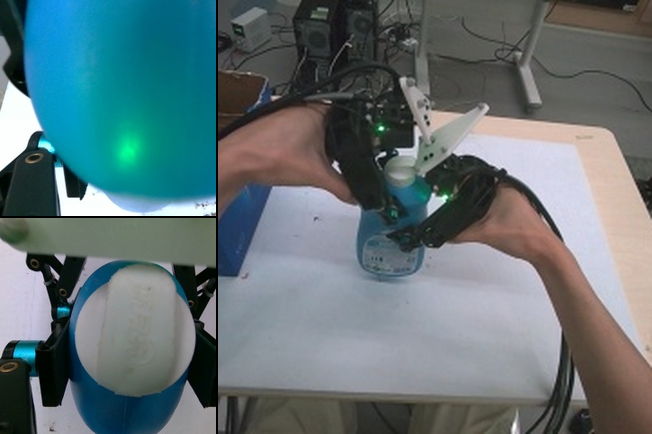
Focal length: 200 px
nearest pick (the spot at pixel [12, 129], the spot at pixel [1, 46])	The spot at pixel [12, 129].
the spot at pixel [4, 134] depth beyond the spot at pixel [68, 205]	4 centimeters.
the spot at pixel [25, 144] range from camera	24 centimeters.
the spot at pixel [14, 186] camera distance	5 centimeters.
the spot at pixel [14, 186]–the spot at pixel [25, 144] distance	20 centimeters.
